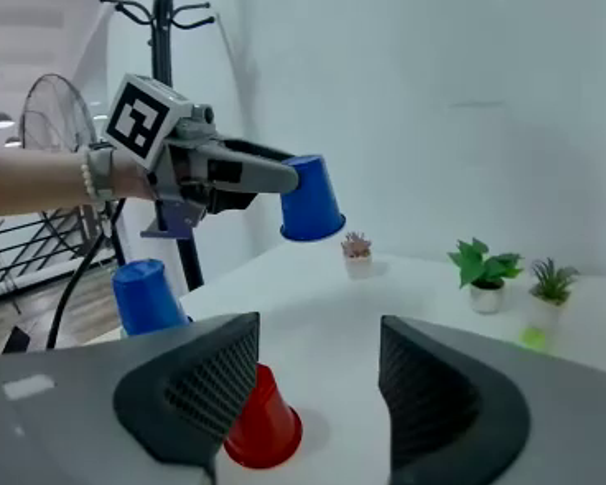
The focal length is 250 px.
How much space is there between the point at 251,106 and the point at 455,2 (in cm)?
55.1

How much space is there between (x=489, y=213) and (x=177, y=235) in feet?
1.608

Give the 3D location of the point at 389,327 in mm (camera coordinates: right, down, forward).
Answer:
(36, 37, 104)

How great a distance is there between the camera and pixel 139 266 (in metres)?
0.213

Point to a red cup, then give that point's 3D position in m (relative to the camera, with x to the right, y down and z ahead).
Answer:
(262, 423), at (-0.030, 0.134, 0.171)

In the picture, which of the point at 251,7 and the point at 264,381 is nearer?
the point at 264,381

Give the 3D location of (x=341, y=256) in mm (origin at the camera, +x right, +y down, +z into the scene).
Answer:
(85, 32, 552)

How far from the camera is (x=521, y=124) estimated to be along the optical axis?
0.988ft

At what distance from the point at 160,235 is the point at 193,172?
0.284ft

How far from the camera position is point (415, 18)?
0.325 m

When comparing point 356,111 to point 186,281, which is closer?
point 356,111

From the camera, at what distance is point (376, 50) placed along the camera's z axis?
391mm

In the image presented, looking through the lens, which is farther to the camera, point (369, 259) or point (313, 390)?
point (369, 259)

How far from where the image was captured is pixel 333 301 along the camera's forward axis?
407 mm

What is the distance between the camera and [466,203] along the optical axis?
1.329ft

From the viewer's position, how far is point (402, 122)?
0.421 metres

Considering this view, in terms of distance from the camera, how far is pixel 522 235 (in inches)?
14.21

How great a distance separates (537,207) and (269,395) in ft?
1.593
